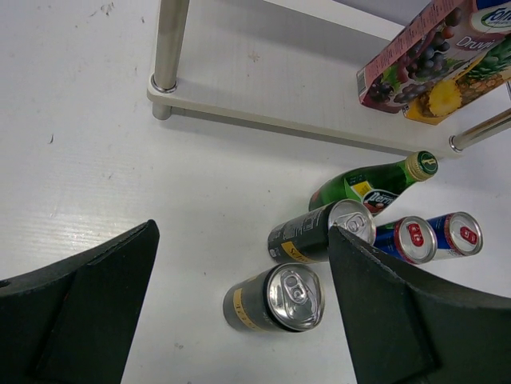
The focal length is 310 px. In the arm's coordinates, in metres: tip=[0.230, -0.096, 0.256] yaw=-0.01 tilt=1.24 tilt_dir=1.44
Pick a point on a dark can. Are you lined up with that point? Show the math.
Dark can: pixel (283, 299)
Where the gripper would land, going straight down: (177, 274)
Offset right in the picture ≈ 0.069 m
Offset up in the picture ≈ -0.029 m
Picture right, in the arm's axes = (cos(yaw), sin(yaw)) = (cos(-0.01), sin(-0.01)) = (1.000, -0.010)
Picture up, in the arm's axes = (-sin(yaw), cos(yaw)) = (0.010, 1.000)
Move = offset right × picture right + offset up × picture up = 0.069 × (1.000, -0.010) + (-0.029) × (0.010, 1.000) = (0.069, -0.030) m
Target = tip + move = (0.230, -0.096) + (0.069, -0.030) = (0.299, -0.126) m
Length of the move = √(0.069² + (-0.030)²) = 0.075 m
Lined up (within 0.02 m)? 0.075 ≥ 0.02, so no
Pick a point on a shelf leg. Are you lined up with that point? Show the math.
Shelf leg: pixel (172, 11)
Where the gripper would land, going straight down: (177, 274)
Offset right in the picture ≈ -0.045 m
Offset up in the picture ≈ 0.200 m
Picture right, in the arm's axes = (cos(yaw), sin(yaw)) = (cos(-0.01), sin(-0.01)) = (1.000, -0.010)
Picture up, in the arm's axes = (-sin(yaw), cos(yaw)) = (0.010, 1.000)
Move = offset right × picture right + offset up × picture up = -0.045 × (1.000, -0.010) + 0.200 × (0.010, 1.000) = (-0.043, 0.200) m
Target = tip + move = (0.230, -0.096) + (-0.043, 0.200) = (0.187, 0.104) m
Length of the move = √((-0.043)² + 0.200²) = 0.205 m
Lined up (within 0.02 m)? 0.205 ≥ 0.02, so no
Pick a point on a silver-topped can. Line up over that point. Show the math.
Silver-topped can: pixel (409, 239)
Where the gripper would land, going straight down: (177, 274)
Offset right in the picture ≈ 0.222 m
Offset up in the picture ≈ 0.034 m
Picture right, in the arm's axes = (cos(yaw), sin(yaw)) = (cos(-0.01), sin(-0.01)) = (1.000, -0.010)
Picture up, in the arm's axes = (-sin(yaw), cos(yaw)) = (0.010, 1.000)
Move = offset right × picture right + offset up × picture up = 0.222 × (1.000, -0.010) + 0.034 × (0.010, 1.000) = (0.222, 0.032) m
Target = tip + move = (0.230, -0.096) + (0.222, 0.032) = (0.452, -0.064) m
Length of the move = √(0.222² + 0.032²) = 0.224 m
Lined up to begin with (within 0.02 m)? 0.224 ≥ 0.02, so no
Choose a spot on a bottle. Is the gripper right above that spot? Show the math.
Bottle: pixel (375, 186)
Where the gripper would land, going straight down: (177, 274)
Offset right in the picture ≈ 0.189 m
Offset up in the picture ≈ 0.091 m
Picture right, in the arm's axes = (cos(yaw), sin(yaw)) = (cos(-0.01), sin(-0.01)) = (1.000, -0.010)
Picture up, in the arm's axes = (-sin(yaw), cos(yaw)) = (0.010, 1.000)
Move = offset right × picture right + offset up × picture up = 0.189 × (1.000, -0.010) + 0.091 × (0.010, 1.000) = (0.190, 0.089) m
Target = tip + move = (0.230, -0.096) + (0.190, 0.089) = (0.420, -0.007) m
Length of the move = √(0.190² + 0.089²) = 0.210 m
Lined up (within 0.02 m)? 0.210 ≥ 0.02, so no
